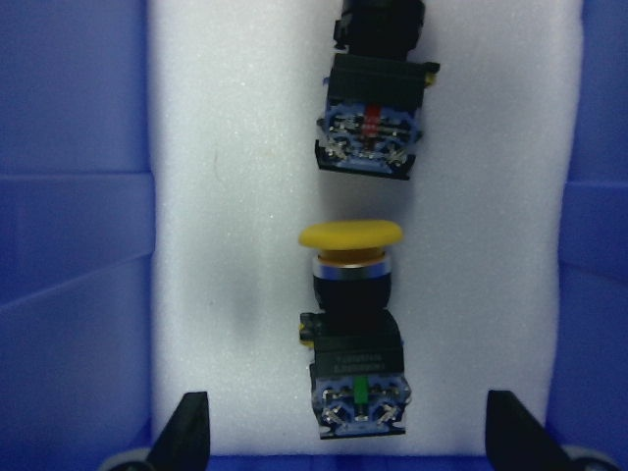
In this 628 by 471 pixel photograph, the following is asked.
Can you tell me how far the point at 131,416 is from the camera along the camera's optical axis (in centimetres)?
17.7

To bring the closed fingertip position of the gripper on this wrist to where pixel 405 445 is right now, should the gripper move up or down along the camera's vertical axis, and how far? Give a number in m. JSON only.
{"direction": "down", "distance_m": 0.034}

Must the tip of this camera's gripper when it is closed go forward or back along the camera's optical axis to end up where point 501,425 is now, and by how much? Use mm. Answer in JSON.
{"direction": "back", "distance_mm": 27}

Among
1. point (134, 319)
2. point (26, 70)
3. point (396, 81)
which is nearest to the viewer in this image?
point (26, 70)

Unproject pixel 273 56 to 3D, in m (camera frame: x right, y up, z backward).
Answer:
(-0.017, 0.072, -0.182)

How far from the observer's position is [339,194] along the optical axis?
0.618 feet

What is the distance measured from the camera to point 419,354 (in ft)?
0.642

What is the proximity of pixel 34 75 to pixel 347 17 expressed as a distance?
9.9 centimetres

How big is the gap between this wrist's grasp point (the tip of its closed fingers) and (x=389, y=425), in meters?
0.021

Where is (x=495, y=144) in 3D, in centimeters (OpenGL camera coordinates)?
(7.3, 3.8, -18.5)

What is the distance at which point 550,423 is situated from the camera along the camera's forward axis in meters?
0.195

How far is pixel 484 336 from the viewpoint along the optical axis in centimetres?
19.4

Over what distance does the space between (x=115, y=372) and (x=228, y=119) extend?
0.346 feet

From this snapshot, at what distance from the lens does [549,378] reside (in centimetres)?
19.6

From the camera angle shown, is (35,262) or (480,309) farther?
(480,309)

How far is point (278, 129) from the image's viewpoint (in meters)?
0.185

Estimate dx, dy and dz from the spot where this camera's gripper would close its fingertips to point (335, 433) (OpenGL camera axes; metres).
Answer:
(-0.006, -0.015, -0.008)

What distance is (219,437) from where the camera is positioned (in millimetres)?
199

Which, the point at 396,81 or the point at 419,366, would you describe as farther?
the point at 419,366

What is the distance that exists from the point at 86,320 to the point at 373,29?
0.133 meters

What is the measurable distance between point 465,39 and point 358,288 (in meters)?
0.108

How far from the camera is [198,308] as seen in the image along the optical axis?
19.4 centimetres

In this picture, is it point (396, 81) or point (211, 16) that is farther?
point (211, 16)

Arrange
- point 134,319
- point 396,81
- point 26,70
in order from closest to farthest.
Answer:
point 26,70 → point 396,81 → point 134,319

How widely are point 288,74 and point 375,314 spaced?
0.330 ft

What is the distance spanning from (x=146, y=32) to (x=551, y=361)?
0.216 metres

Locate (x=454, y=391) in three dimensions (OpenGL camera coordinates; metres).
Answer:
(0.060, -0.067, -0.197)
